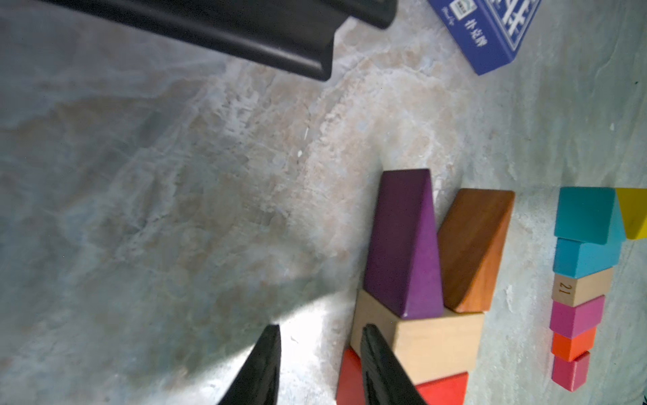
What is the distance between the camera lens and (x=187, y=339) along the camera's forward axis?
8.8 cm

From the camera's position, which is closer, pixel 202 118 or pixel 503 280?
pixel 202 118

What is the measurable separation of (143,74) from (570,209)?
288mm

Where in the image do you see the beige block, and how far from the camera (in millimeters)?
(438, 343), 102 millimeters

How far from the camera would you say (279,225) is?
97 mm

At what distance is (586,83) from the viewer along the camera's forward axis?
18.3 cm

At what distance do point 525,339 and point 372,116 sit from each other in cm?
22.9

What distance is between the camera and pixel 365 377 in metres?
0.087

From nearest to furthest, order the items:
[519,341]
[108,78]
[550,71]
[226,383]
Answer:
[108,78] → [226,383] → [550,71] → [519,341]

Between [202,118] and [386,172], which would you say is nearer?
[202,118]

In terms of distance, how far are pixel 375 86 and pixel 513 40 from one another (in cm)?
7.6

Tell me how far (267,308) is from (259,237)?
0.030m

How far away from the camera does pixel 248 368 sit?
0.230 feet

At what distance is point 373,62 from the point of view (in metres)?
0.106

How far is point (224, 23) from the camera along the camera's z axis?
0.073m

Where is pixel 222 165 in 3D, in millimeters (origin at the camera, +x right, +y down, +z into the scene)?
(-37, -15, 86)

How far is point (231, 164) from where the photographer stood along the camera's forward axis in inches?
3.42

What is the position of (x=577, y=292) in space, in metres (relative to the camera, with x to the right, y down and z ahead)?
(0.221, 0.068, 0.193)
